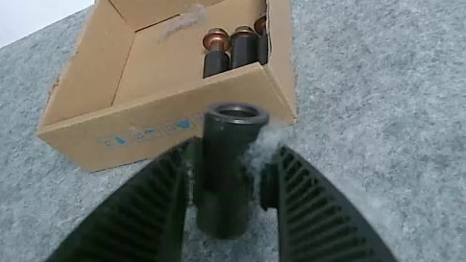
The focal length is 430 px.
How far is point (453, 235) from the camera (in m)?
0.168
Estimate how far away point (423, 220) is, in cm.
17.7
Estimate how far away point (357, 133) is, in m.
0.216
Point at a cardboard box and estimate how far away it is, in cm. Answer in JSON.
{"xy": [124, 126], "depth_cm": 24.5}
